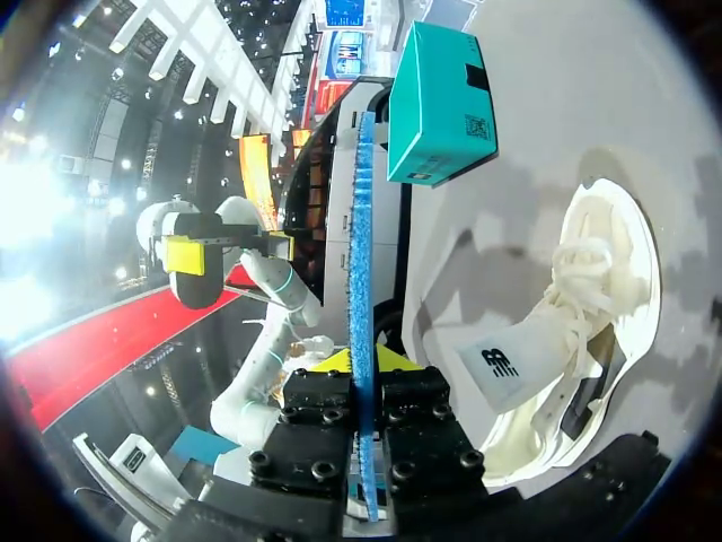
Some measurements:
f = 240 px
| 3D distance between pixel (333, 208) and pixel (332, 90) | 5.33 metres |
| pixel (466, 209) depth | 0.47 metres |
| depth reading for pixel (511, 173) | 0.30 metres |
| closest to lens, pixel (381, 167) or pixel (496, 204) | Pixel (496, 204) |
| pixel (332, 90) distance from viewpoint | 5.60 metres |
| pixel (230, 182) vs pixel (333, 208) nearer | Pixel (333, 208) |
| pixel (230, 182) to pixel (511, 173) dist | 6.99 metres |
